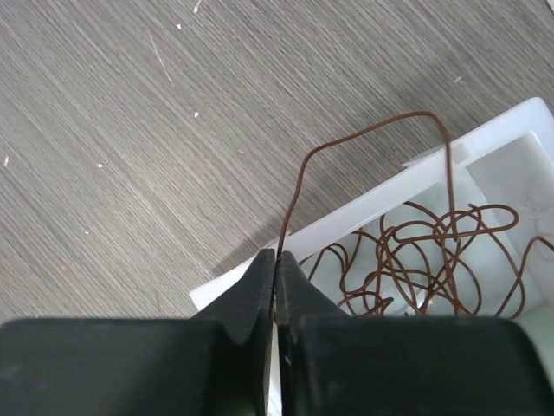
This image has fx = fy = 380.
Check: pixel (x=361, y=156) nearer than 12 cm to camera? no
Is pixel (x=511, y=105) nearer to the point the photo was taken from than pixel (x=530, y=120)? no
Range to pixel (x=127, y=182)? 24.3 cm
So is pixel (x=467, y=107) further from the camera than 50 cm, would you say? no
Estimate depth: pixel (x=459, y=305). 20.8 cm
